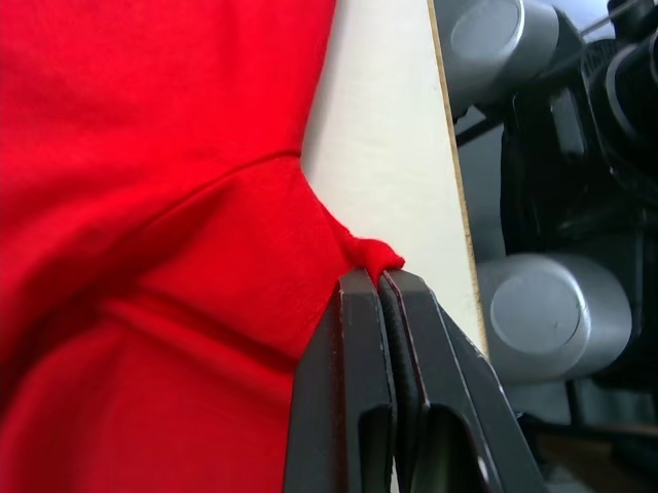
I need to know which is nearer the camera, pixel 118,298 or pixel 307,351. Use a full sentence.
Weighing pixel 118,298 against pixel 307,351 for camera distance, the nearer is pixel 307,351.

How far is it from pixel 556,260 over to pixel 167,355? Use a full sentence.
The estimated distance from pixel 167,355 to pixel 556,260 is 28.8 centimetres.

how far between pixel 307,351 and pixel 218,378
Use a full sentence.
The Euclidean distance from pixel 307,351 to pixel 218,378 measures 4.7 centimetres.

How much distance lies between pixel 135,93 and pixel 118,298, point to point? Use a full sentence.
A straight line from pixel 135,93 to pixel 118,298 would be 6.1 centimetres long.

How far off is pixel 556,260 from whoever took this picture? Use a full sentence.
Along the camera's viewing axis, pixel 556,260 is 30.0 centimetres out.

